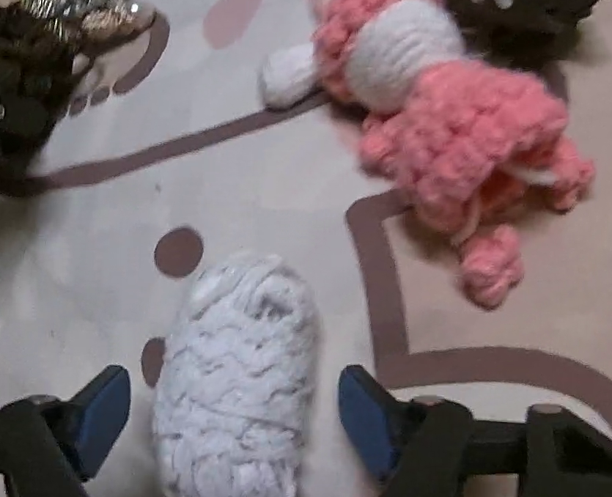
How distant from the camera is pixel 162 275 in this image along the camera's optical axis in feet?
0.68

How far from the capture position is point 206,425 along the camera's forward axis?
12.5cm

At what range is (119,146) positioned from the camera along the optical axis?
0.778 feet

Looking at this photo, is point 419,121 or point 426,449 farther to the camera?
point 419,121

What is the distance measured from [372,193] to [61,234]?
13.8 centimetres

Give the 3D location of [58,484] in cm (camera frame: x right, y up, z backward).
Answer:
(-3.1, -3.1, -6.1)

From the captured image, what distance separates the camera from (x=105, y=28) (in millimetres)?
255

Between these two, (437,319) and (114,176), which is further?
(114,176)

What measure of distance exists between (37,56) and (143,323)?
0.14m

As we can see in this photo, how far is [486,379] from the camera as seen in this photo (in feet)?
0.54

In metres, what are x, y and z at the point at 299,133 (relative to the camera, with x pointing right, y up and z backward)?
(-0.002, 0.045, -0.214)

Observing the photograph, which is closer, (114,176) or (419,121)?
(419,121)

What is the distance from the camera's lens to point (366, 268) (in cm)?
18.6

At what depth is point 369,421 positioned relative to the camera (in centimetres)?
11.5

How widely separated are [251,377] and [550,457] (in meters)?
0.08

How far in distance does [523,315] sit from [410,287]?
39mm

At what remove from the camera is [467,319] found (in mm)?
173
